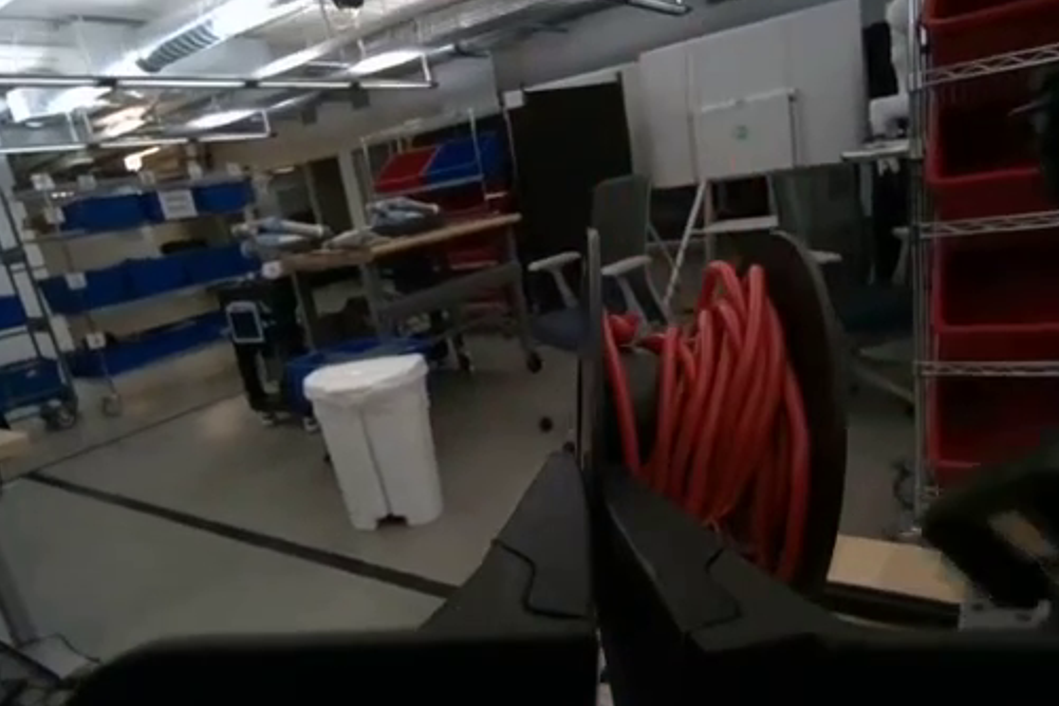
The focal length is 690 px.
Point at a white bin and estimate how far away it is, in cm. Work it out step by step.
Pixel: (370, 394)
Edge pixels: (328, 449), (431, 437)
Size in the image = √((431 − 328)² + (449 − 437)²) = 104 px
Real size ≈ 38.5 cm
Distance = focal length × real size / size in the image = 690 × 38.5 / 104 = 255.4 cm
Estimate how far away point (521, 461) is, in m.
3.027
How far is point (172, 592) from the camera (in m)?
2.404
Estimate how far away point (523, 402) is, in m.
3.780
